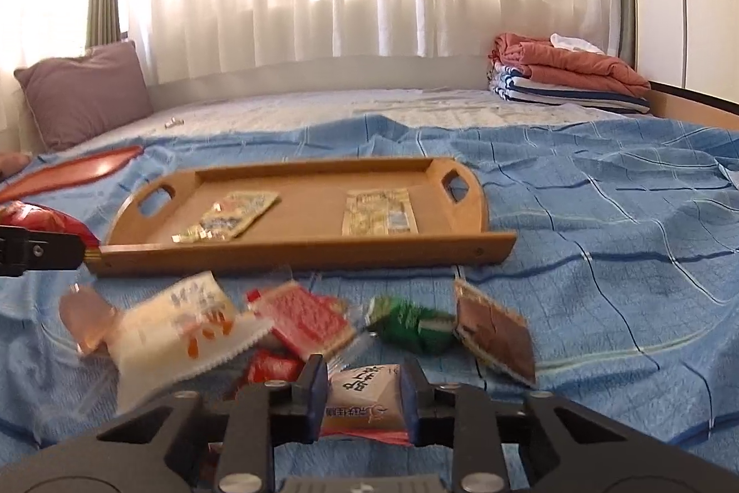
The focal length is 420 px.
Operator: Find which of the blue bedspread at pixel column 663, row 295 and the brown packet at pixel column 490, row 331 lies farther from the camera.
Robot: blue bedspread
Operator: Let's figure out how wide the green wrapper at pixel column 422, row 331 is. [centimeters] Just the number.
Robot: 2.5
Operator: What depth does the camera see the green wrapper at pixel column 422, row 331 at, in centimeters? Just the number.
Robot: 22.5
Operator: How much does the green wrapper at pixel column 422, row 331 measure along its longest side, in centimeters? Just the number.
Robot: 5.2
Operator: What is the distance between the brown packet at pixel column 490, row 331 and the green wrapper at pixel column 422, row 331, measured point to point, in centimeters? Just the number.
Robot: 3.7
